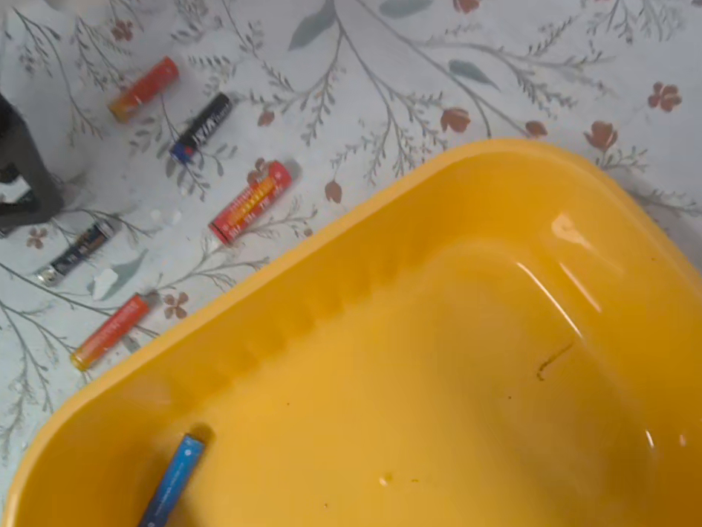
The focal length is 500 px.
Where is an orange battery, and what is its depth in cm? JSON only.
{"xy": [250, 202], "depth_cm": 25.3}
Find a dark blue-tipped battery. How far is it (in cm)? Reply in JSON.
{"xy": [191, 450], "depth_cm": 22.0}
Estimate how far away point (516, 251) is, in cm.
23.8
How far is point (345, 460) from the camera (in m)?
0.225
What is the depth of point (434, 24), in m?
0.289
